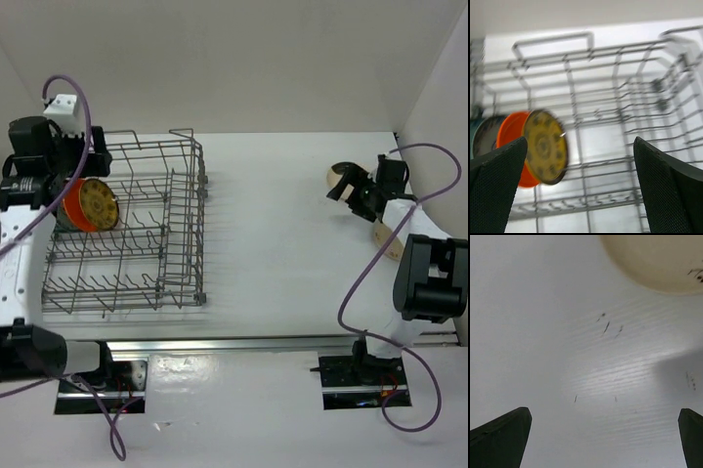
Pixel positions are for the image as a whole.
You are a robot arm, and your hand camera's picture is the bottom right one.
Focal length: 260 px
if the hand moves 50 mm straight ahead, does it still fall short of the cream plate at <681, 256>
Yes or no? Yes
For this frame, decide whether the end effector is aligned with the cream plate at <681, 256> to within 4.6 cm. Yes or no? No
